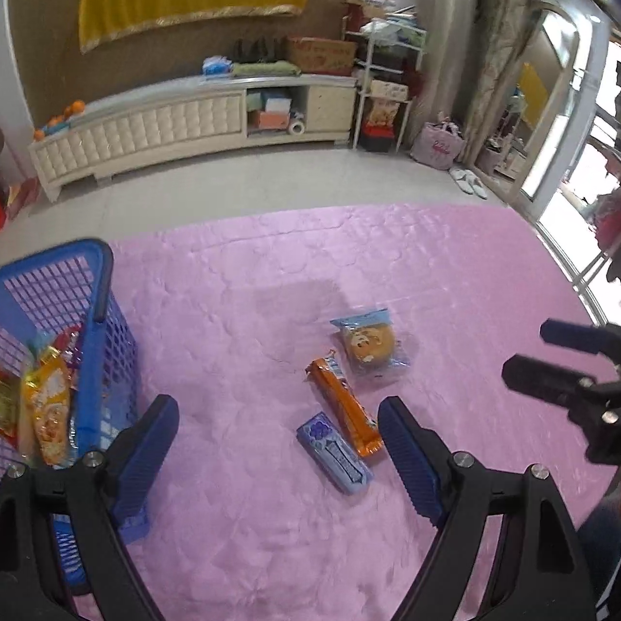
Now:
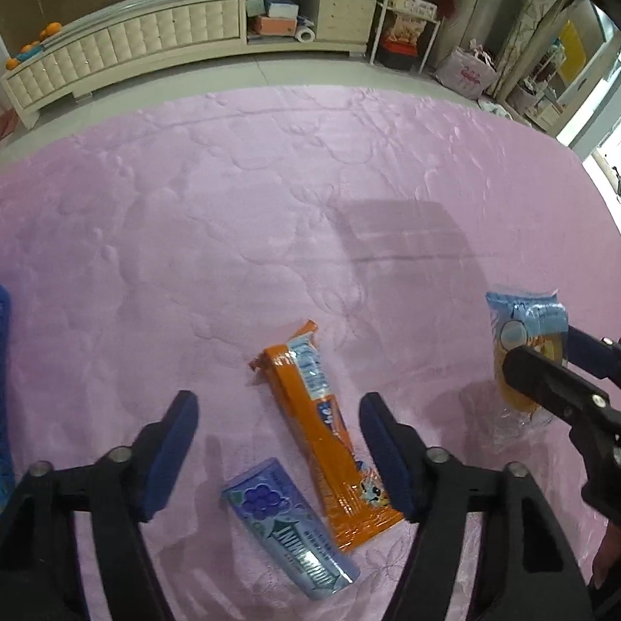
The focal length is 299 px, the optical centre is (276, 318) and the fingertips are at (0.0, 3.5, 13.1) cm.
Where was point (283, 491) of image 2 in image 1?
[328, 425]
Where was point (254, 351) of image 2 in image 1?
[305, 365]
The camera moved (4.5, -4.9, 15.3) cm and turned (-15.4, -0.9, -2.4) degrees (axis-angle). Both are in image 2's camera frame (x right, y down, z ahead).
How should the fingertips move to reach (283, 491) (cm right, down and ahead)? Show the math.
Same point in image 1: (328, 425)
Lens distortion: too large to triangulate
Depth by eye ≈ 11.4 cm
Right of the camera ≈ 0.3 cm
Down from the camera ≈ 7.5 cm
From the fingertips = (right, down, depth) - fingertips = (0.3, 7.5, 11.4) - (0.0, 3.5, 13.1) = (0.3, 4.0, -1.7) cm
Between the fingers? no
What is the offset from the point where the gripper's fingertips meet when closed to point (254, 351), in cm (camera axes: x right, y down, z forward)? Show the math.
Same point in image 1: (305, 365)
Lens distortion: small
With the camera's turn undone = (305, 365) rotated by (15.4, 0.9, 2.4) degrees = (309, 285)
Disparity in y = 285 - 351 = -66 px
Pixels from centre = 285 - 318 = -33 px
Depth = (focal length · move down - pixels from centre · move ahead) / disparity = (299 · (-4.9) - (-33) · 15.3) / (-66) = (-1465.1 - (-504.9)) / (-66) = -960.2 / (-66) = 14.5 cm
Right of the camera = (x - centre x) · depth / focal length = (254 - 276) · 14.5 / 299 = -1.1 cm
Down from the camera = (y - centre y) · depth / focal length = (351 - 318) · 14.5 / 299 = 1.6 cm
From the fingertips = (right, down, depth) - fingertips = (-1.1, 1.6, 14.5) - (0.0, 3.5, 13.1) = (-1.1, -1.9, 1.4) cm
Between the fingers? no
